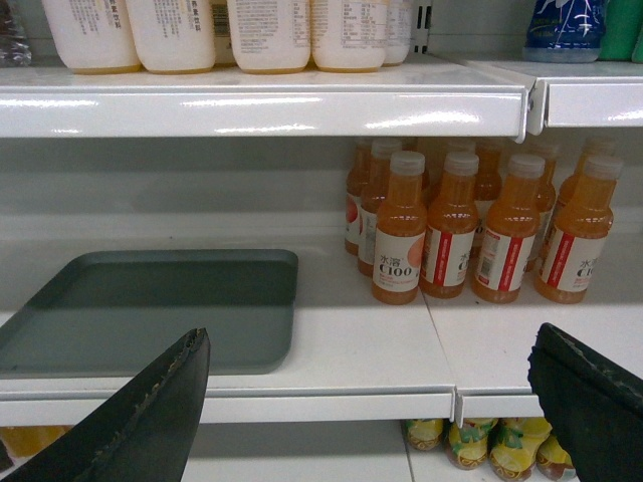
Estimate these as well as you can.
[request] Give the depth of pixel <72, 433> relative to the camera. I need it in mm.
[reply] 66 millimetres
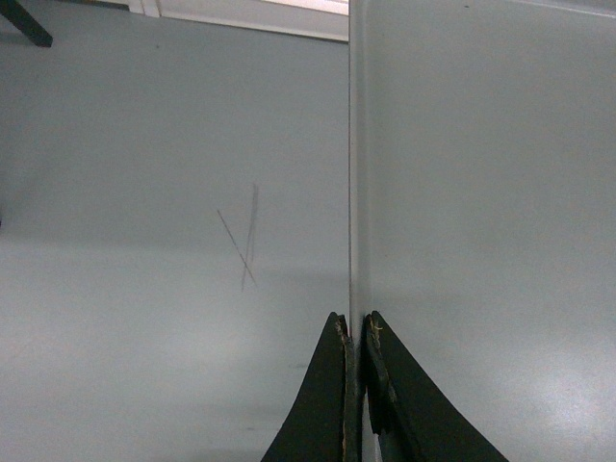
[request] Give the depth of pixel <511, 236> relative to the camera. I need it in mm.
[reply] 124 millimetres
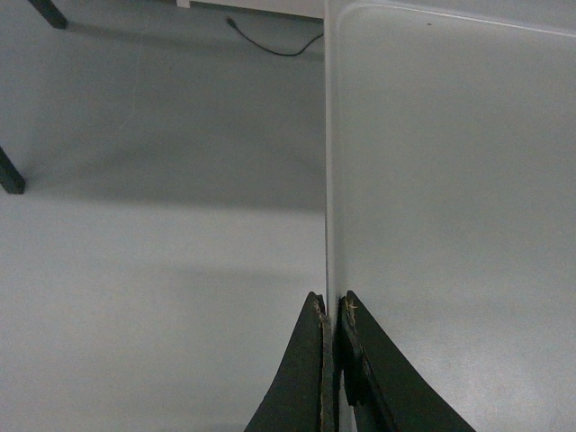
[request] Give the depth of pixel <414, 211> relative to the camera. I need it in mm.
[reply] 127 millimetres
